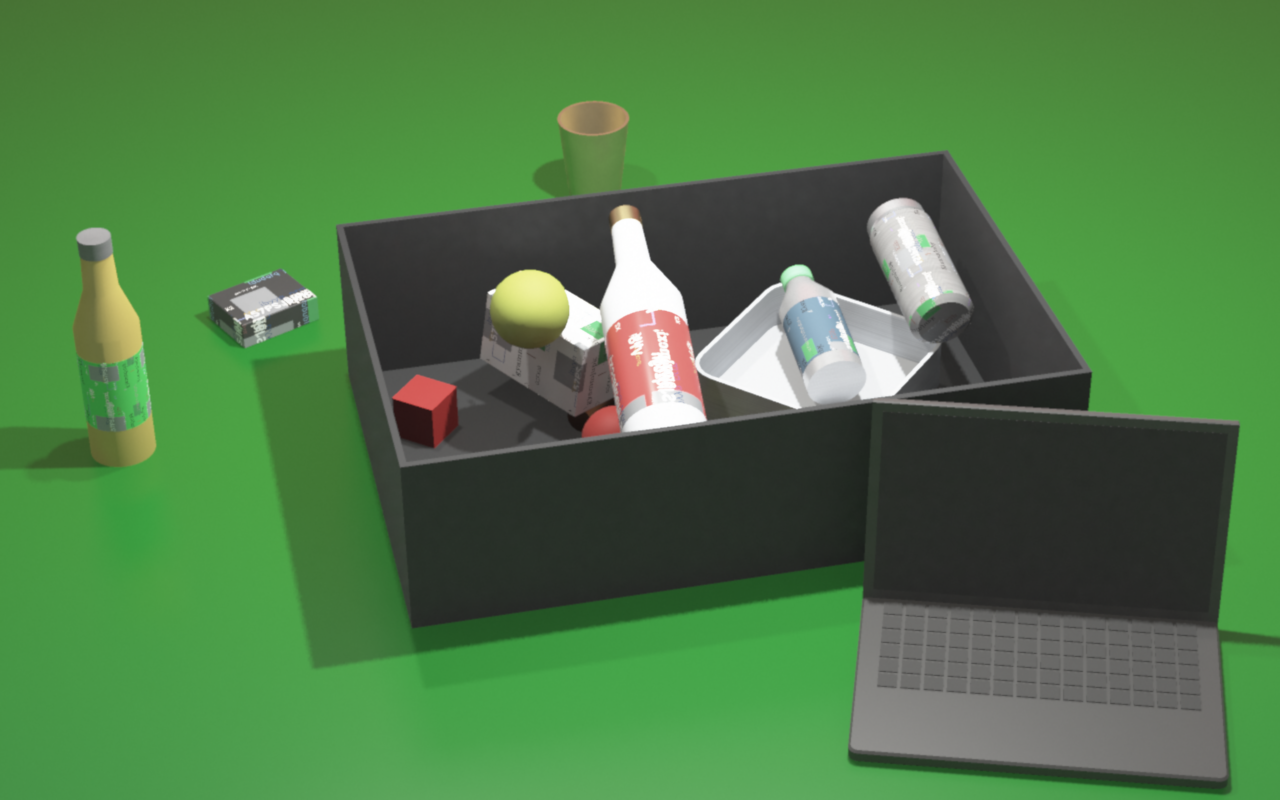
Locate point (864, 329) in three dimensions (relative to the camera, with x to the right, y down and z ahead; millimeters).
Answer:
(215, -67, 2637)

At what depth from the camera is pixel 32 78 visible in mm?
3196

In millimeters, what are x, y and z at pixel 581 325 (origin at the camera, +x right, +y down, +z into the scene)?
(-54, -69, 2556)

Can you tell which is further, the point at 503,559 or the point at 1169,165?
the point at 1169,165

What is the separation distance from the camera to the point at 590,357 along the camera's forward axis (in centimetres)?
253.6

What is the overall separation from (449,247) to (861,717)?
0.66 meters

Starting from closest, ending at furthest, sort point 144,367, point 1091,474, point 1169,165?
1. point 1091,474
2. point 144,367
3. point 1169,165

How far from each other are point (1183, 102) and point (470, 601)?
119.3cm

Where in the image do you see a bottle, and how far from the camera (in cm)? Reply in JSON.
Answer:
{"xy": [110, 360], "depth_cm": 249.1}

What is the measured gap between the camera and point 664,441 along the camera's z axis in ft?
7.57

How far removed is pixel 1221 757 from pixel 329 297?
1.06 m

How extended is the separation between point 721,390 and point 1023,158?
2.131 feet

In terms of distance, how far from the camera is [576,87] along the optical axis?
316.5 cm

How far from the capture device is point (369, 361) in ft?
7.94

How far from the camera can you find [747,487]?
7.723 ft

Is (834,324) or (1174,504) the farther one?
(834,324)

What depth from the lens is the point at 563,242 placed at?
264.4 cm

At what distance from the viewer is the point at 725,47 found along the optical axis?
3.24 m

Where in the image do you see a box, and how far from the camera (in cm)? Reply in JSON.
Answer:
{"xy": [263, 307], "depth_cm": 273.1}
